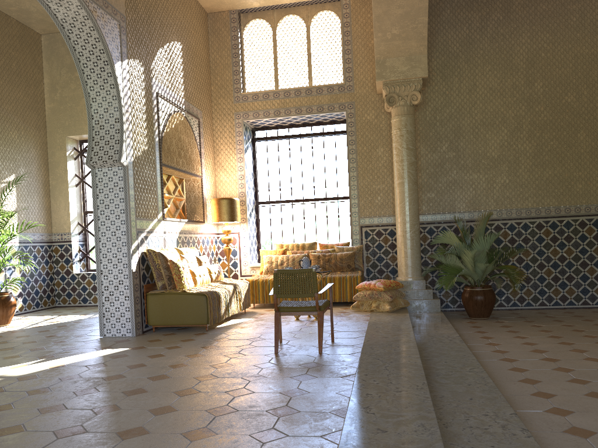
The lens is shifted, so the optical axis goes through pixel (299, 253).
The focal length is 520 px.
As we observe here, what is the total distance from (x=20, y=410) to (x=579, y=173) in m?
12.7

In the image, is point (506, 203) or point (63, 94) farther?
point (63, 94)

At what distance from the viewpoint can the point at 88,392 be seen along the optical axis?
5807 mm

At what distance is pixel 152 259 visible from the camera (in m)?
9.96

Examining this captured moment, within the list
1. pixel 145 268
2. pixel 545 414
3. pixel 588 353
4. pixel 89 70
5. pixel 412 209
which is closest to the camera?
pixel 545 414

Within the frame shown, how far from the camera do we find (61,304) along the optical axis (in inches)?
597

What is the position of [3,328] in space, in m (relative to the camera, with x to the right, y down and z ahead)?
(-6.44, 1.65, 11.26)

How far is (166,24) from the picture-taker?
11.4 metres

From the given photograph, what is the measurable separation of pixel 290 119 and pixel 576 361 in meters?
9.48

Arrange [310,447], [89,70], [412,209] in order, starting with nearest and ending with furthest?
[310,447] < [89,70] < [412,209]

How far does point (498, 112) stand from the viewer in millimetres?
12960

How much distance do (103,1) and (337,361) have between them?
23.6 feet

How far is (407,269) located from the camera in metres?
12.5

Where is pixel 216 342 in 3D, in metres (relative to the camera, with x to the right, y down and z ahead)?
(-1.35, 1.48, 8.53)

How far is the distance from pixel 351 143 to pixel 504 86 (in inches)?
158

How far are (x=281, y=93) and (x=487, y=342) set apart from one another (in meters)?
8.39

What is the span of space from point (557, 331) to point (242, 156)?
878cm

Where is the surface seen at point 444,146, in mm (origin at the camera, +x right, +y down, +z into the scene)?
(3721, -2714, 13204)

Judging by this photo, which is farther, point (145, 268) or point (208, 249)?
point (208, 249)

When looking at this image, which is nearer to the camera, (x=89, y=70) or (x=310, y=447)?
(x=310, y=447)

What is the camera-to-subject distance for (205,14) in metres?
14.0

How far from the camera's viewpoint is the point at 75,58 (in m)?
9.02

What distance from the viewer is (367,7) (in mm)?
13436
